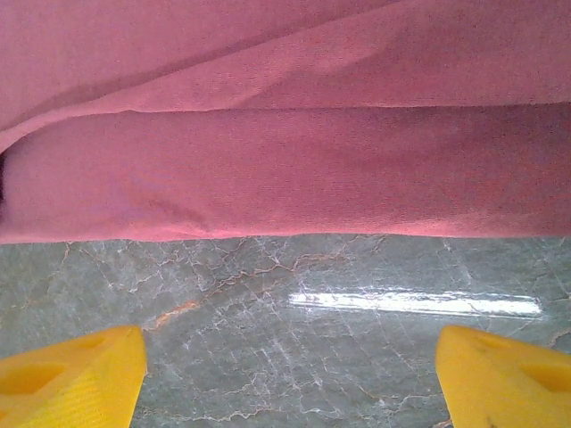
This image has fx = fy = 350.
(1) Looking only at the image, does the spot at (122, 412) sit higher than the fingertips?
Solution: no
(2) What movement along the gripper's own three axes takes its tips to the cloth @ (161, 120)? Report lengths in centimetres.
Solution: left: 6.9 cm, then up: 3.4 cm, then forward: 12.2 cm
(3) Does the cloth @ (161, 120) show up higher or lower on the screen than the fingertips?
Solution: higher
